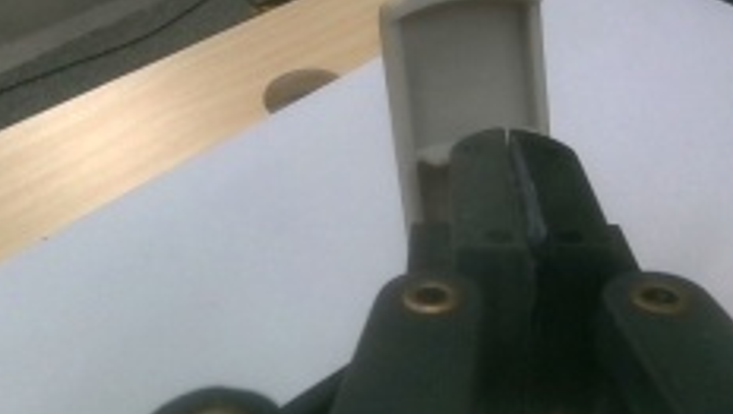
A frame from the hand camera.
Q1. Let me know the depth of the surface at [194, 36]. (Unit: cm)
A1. 155.8 cm

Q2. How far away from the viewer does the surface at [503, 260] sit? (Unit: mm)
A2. 80 mm

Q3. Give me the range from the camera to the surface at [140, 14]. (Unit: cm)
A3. 161.5 cm

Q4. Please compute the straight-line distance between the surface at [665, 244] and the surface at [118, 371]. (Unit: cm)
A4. 22.2 cm

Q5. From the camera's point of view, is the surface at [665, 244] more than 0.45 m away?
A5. no

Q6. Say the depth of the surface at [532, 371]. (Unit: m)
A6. 0.082 m

